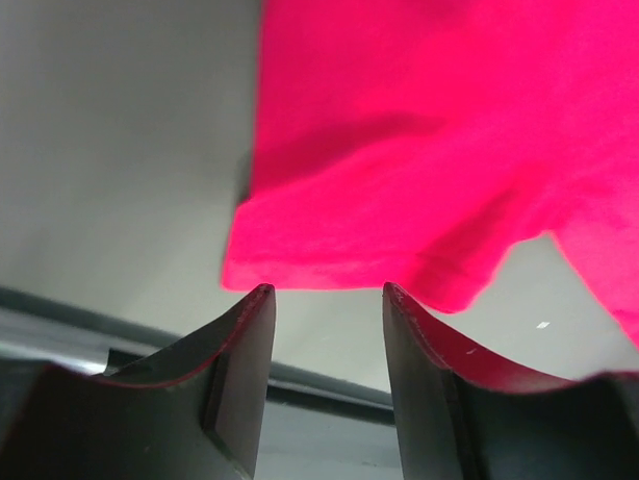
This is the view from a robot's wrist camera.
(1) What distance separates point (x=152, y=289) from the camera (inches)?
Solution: Roughly 7.8 in.
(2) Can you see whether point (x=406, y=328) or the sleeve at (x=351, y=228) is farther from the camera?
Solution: The sleeve at (x=351, y=228).
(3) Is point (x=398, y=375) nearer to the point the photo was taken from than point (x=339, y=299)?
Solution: Yes.
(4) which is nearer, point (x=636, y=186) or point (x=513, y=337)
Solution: Point (x=636, y=186).
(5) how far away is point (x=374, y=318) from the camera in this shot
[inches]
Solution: Roughly 10.0 in.
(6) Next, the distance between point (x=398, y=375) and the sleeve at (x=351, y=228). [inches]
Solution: Roughly 3.8 in.
